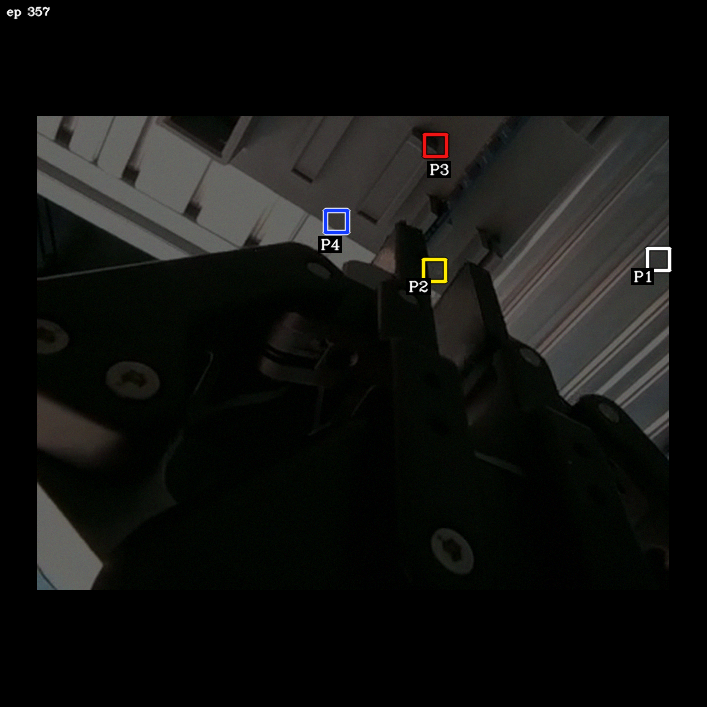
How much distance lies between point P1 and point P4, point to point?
Around 19.9 cm.

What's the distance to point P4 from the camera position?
Looks like 33.5 cm.

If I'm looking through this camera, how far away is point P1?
33.7 cm from the camera.

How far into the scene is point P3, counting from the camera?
Estimated at 30.2 cm.

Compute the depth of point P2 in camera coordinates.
The depth is 34.9 cm.

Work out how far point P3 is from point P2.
~7.8 cm

